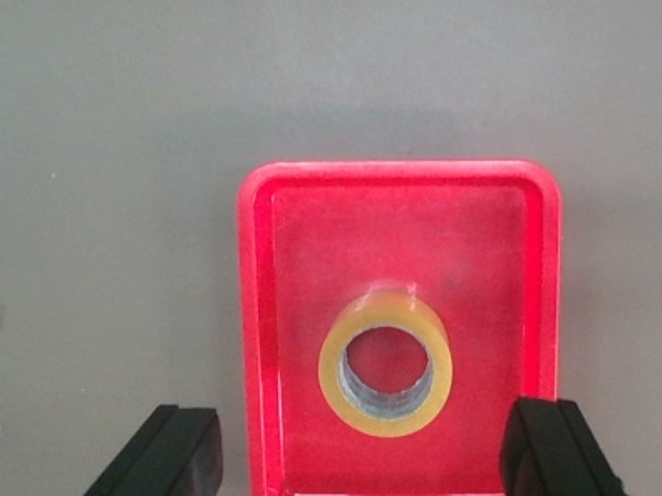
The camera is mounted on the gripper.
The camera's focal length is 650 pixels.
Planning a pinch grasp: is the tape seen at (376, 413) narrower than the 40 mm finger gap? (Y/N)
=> N
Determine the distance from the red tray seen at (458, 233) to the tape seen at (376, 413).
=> Approximately 165 mm.
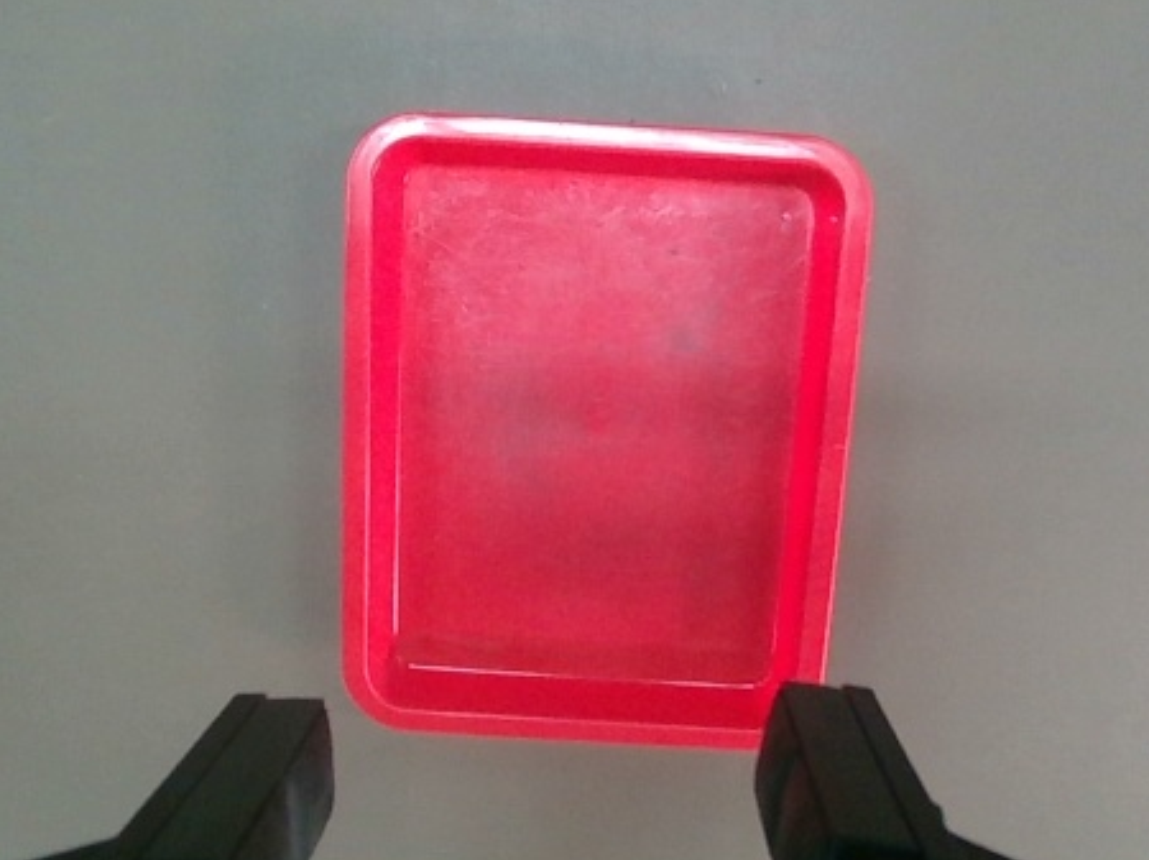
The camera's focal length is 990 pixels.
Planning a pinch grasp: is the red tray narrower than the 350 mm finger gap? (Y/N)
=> Y
